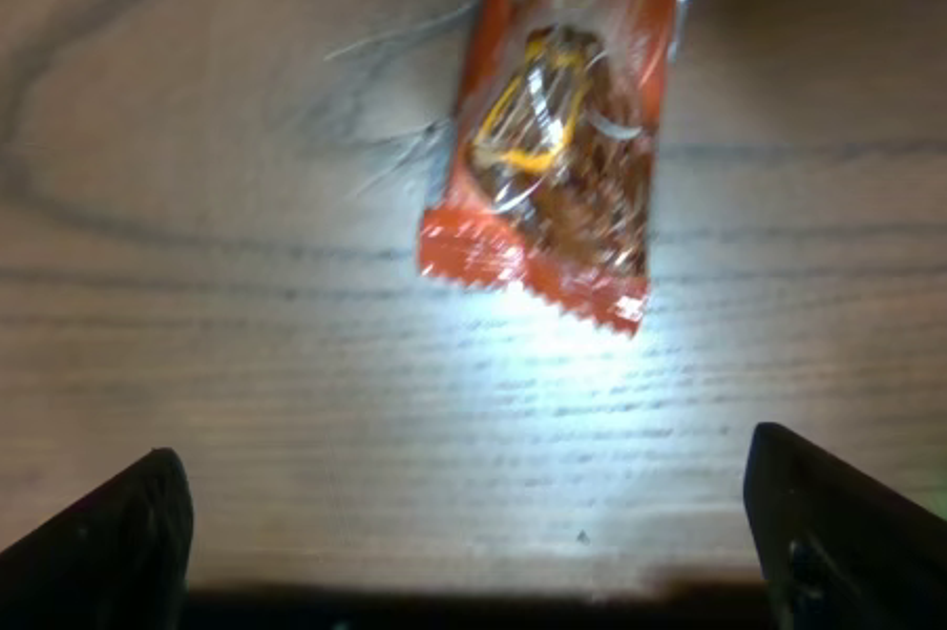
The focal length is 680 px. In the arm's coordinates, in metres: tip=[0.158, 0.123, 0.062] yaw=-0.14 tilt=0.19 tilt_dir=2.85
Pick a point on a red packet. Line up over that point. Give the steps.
Red packet: at (534, 223)
Going straight down, the gripper lands at: (505, 300)
Offset right in the picture ~ 0.006 m
Offset up in the picture ~ 0.020 m
Picture right, in the arm's axes = (cos(yaw), sin(yaw)) = (cos(-0.14), sin(-0.14)) = (0.990, -0.140)
Picture up, in the arm's axes = (-sin(yaw), cos(yaw)) = (0.140, 0.990)
Move = offset right * picture right + offset up * picture up = 0.006 * (0.990, -0.140) + 0.020 * (0.140, 0.990) = (0.009, 0.019) m
Goal = tip + move = (0.158, 0.123) + (0.009, 0.019) = (0.167, 0.142) m
Length of the move = sqrt(0.009**2 + 0.019**2) = 0.021 m
Lined up already (within 0.02 m)? 0.021 >= 0.02, so no
